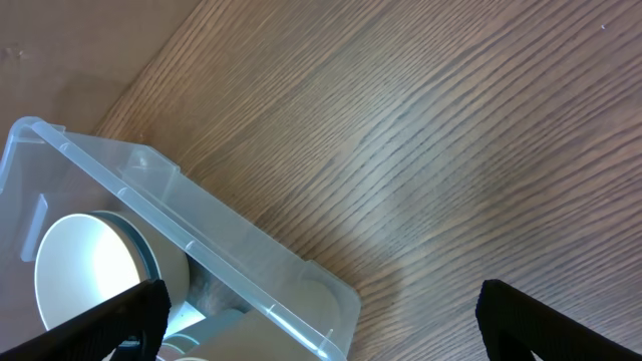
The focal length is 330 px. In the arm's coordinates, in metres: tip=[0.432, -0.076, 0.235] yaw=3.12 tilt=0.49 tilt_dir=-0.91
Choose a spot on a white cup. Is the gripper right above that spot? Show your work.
White cup: at (103, 251)
Spot straight below the gripper: (398, 202)
Error right in the image: about -0.329 m
Error up in the image: about -0.064 m
Image right, in the arm's axes = (cos(yaw), sin(yaw)) = (cos(3.12), sin(3.12)) = (-1.000, 0.022)
Image up, in the arm's axes = (-sin(yaw), cos(yaw)) = (-0.022, -1.000)
Move = error right * image right + error up * image up = -0.329 * (-1.000, 0.022) + (-0.064) * (-0.022, -1.000) = (0.330, 0.057) m
Target = tip + move = (0.432, -0.076) + (0.330, 0.057) = (0.762, -0.019) m
Length of the move = sqrt(0.330^2 + 0.057^2) = 0.335 m
Lined up (within 0.02 m)? 0.335 >= 0.02, so no
